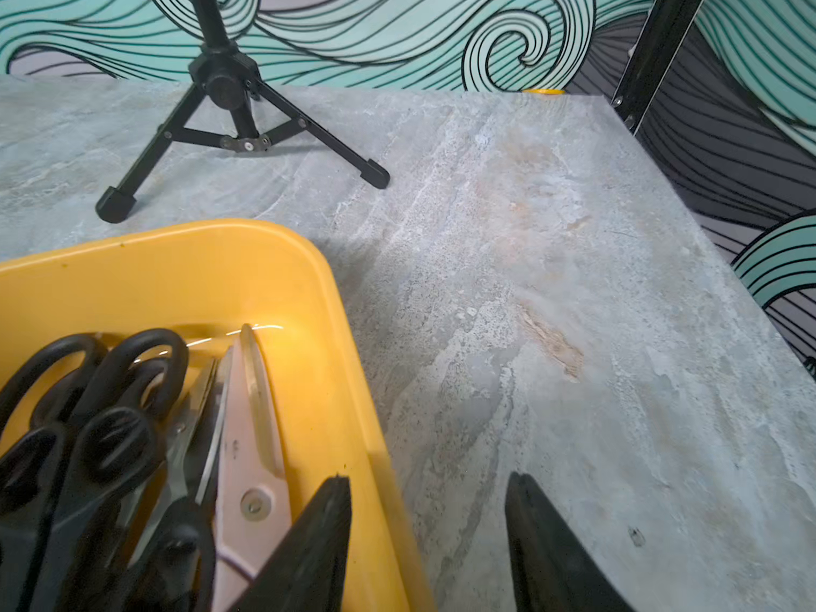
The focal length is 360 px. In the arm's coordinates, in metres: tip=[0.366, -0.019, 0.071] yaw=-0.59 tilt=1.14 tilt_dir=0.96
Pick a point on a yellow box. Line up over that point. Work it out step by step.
Yellow box: pixel (199, 278)
Spot straight below the gripper: (414, 531)
Gap right in the image ≈ -0.102 m
Gap up in the image ≈ 0.086 m
Image right, in the arm's axes = (cos(yaw), sin(yaw)) = (cos(-0.59), sin(-0.59)) = (0.831, -0.556)
Image up, in the arm's axes = (-sin(yaw), cos(yaw)) = (0.556, 0.831)
Move = gap right × image right + gap up × image up = -0.102 × (0.831, -0.556) + 0.086 × (0.556, 0.831) = (-0.037, 0.128) m
Target = tip + move = (0.366, -0.019) + (-0.037, 0.128) = (0.329, 0.109) m
Distance to move = √((-0.037)² + 0.128²) = 0.133 m
Lined up to begin with (within 0.02 m)? 0.133 ≥ 0.02, so no
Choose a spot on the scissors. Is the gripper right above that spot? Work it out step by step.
Scissors: pixel (45, 492)
Spot straight below the gripper: (414, 531)
Gap right in the image ≈ -0.123 m
Gap up in the image ≈ 0.004 m
Image right, in the arm's axes = (cos(yaw), sin(yaw)) = (cos(-0.59), sin(-0.59)) = (0.831, -0.556)
Image up, in the arm's axes = (-sin(yaw), cos(yaw)) = (0.556, 0.831)
Move = gap right × image right + gap up × image up = -0.123 × (0.831, -0.556) + 0.004 × (0.556, 0.831) = (-0.100, 0.072) m
Target = tip + move = (0.366, -0.019) + (-0.100, 0.072) = (0.266, 0.053) m
Distance to move = √((-0.100)² + 0.072²) = 0.123 m
Lined up (within 0.02 m)? 0.123 ≥ 0.02, so no
